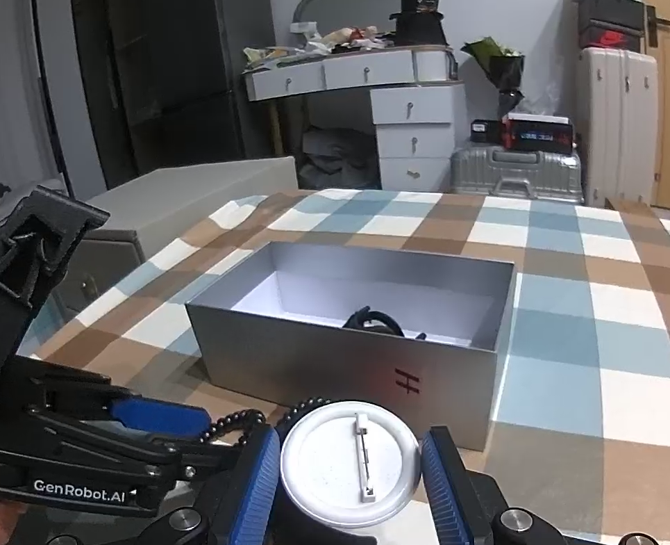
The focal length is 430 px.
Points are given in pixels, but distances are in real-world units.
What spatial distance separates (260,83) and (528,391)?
6.468ft

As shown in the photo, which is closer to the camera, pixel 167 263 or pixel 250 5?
pixel 167 263

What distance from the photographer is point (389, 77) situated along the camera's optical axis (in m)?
1.616

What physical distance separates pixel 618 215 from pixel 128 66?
2.616m

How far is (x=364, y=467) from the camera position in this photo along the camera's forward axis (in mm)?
113

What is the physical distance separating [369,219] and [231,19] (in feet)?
6.042

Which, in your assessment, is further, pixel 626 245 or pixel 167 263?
pixel 167 263

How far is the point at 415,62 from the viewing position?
1.561m

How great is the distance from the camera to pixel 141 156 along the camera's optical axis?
2.424m

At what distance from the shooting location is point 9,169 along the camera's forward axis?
8.364 feet

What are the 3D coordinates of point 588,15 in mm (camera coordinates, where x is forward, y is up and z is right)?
(1250, 1056, 966)

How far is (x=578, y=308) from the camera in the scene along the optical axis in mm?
301

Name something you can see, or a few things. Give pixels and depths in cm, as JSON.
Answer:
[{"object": "box", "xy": [362, 358], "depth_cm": 20.3}, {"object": "white round pin badge", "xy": [350, 473], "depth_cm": 11.4}]

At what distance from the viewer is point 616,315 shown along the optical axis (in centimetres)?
28.5

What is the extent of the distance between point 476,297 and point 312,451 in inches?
7.09

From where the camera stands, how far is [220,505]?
0.078 metres

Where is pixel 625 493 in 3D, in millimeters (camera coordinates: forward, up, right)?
(152, -103, 142)

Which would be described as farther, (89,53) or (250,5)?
(89,53)
